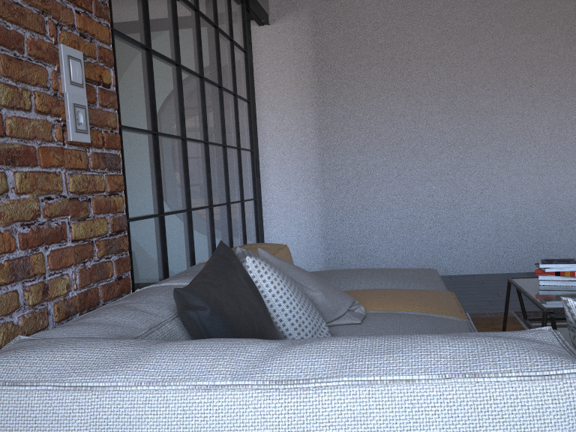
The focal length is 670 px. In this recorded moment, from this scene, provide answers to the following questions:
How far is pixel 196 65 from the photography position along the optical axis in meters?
3.81

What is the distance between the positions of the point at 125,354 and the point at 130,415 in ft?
0.41

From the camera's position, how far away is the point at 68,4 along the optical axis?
188cm

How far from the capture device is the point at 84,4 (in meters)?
1.97

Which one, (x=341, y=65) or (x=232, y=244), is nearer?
(x=232, y=244)

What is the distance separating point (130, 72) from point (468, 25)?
3935 millimetres

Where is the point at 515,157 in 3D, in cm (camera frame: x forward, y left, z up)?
(589, -202, 52)

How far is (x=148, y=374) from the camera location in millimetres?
1050

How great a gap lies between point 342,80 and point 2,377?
531 centimetres

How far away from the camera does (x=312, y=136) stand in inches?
242

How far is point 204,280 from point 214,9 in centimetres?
302

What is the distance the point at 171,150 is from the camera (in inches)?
130

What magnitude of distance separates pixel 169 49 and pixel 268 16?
2971 mm

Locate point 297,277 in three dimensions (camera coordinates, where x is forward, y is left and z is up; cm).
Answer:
(235, -3, -22)

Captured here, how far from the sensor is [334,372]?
101cm

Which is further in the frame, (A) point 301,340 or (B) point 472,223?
(B) point 472,223

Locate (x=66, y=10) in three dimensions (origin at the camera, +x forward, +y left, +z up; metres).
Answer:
(1.86, 0.61, 0.56)

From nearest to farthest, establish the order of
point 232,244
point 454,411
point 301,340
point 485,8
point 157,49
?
point 454,411 → point 301,340 → point 157,49 → point 232,244 → point 485,8

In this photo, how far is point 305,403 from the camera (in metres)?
0.98

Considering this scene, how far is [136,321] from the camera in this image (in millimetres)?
1499

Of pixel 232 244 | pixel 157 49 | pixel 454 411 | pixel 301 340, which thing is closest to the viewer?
pixel 454 411

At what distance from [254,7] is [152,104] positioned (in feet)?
8.92

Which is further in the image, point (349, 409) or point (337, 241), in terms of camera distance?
point (337, 241)
